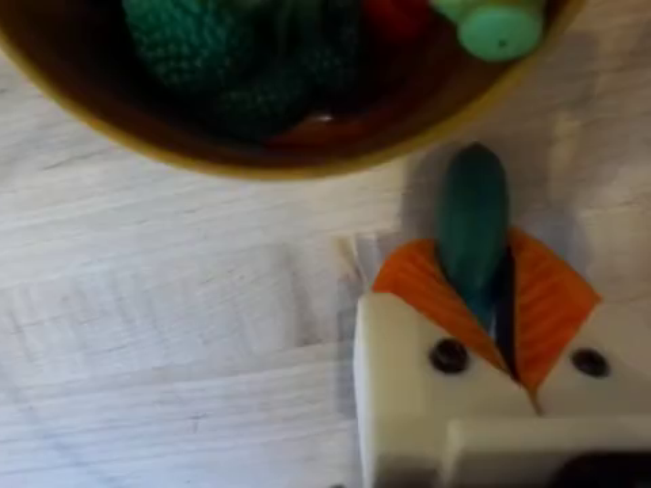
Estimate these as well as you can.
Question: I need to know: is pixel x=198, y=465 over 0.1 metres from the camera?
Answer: yes

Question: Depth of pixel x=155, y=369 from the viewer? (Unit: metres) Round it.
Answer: About 0.22 metres.

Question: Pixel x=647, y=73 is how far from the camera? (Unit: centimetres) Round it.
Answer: The depth is 19 centimetres.

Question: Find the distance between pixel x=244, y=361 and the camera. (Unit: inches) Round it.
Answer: Roughly 8 inches.

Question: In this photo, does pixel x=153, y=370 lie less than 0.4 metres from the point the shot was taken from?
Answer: yes

